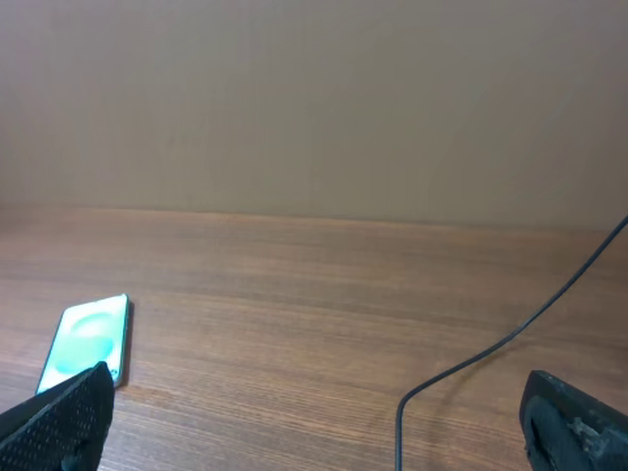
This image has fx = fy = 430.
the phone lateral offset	22.3 cm to the left.
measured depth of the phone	41.2 cm.
